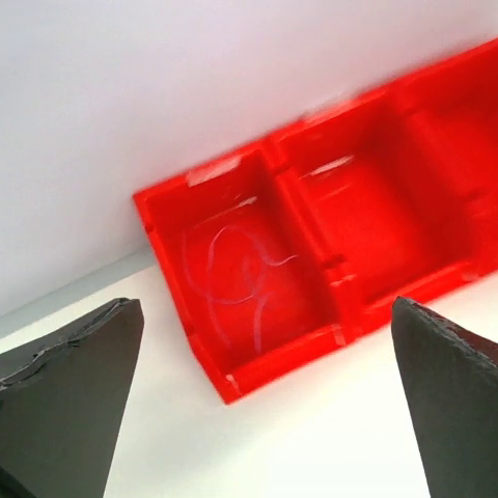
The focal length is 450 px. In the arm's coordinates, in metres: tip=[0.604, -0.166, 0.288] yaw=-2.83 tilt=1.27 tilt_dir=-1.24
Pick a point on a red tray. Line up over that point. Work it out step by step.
Red tray: at (417, 184)
Spot straight below the gripper: (283, 387)
Error right in the image ≈ 0.119 m
Error up in the image ≈ 0.167 m
Image right, in the arm's axes = (cos(yaw), sin(yaw)) = (cos(-2.83), sin(-2.83)) = (-0.952, -0.307)
Image up, in the arm's axes = (-sin(yaw), cos(yaw)) = (0.307, -0.952)
Move = error right × image right + error up × image up = 0.119 × (-0.952, -0.307) + 0.167 × (0.307, -0.952) = (-0.062, -0.196) m
Target = tip + move = (0.604, -0.166) + (-0.062, -0.196) = (0.542, -0.362) m
Distance to move = √((-0.062)² + (-0.196)²) = 0.206 m
Lined up before moving (within 0.02 m)? 0.206 ≥ 0.02, so no
